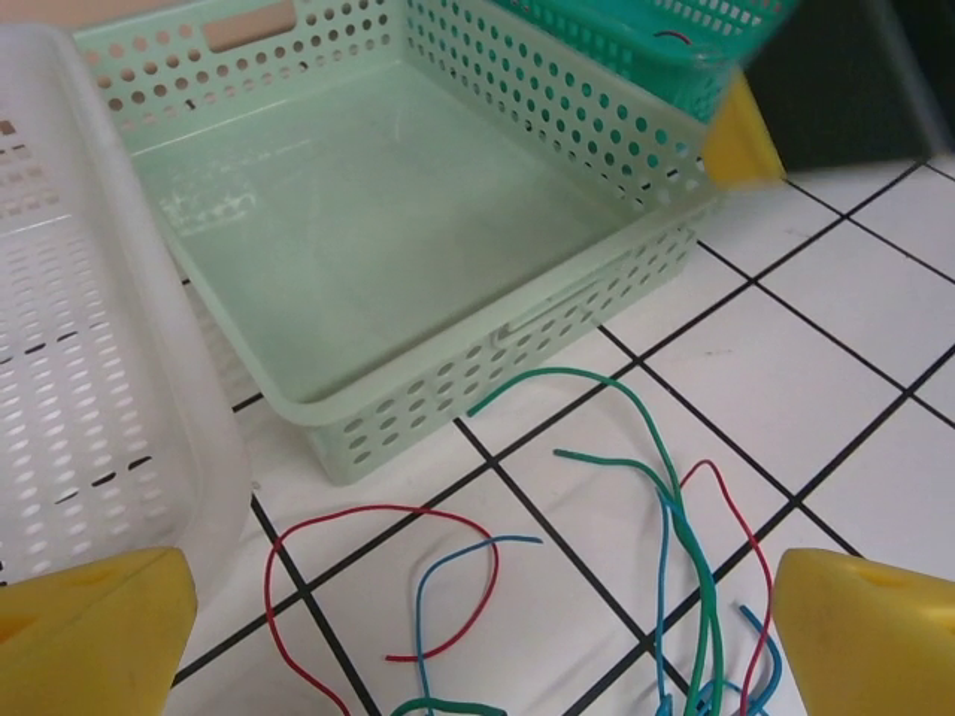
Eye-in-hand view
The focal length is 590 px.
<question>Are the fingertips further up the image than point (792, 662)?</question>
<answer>Yes.</answer>
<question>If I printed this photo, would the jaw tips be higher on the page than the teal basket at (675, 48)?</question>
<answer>No.</answer>
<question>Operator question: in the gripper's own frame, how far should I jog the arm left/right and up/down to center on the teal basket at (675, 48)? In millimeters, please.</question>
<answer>To line the gripper up with the teal basket at (675, 48) in its own frame, it should move 102 mm to the right and 83 mm up.</answer>
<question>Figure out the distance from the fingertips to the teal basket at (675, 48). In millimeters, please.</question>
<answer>Something like 309 mm.</answer>
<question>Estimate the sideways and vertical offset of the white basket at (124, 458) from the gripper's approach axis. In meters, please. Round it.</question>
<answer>Shift 0.17 m to the left and 0.09 m down.</answer>
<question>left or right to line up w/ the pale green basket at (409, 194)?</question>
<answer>From what I can see, left.</answer>
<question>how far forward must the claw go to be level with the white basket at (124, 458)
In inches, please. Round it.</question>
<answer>6 in in the pointing direction.</answer>
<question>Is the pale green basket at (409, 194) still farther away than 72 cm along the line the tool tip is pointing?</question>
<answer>No</answer>
